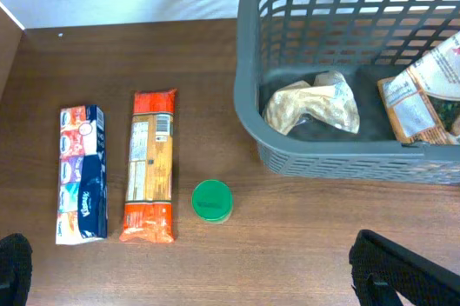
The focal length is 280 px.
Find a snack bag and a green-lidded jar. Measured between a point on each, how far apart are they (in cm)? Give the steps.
Snack bag: at (147, 226), depth ≈ 50.4 cm
Green-lidded jar: at (212, 197), depth ≈ 45.3 cm
Offset across the image ≈ 13.0 cm
Depth offset = 50.4 - 45.3 = 5.1 cm
Distance = sqrt(offset across the image^2 + depth offset^2) = sqrt(13.0^2 + 5.1^2) = 14.0 cm
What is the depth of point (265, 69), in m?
0.562
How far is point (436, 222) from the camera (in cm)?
48.3
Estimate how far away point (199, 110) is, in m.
0.601
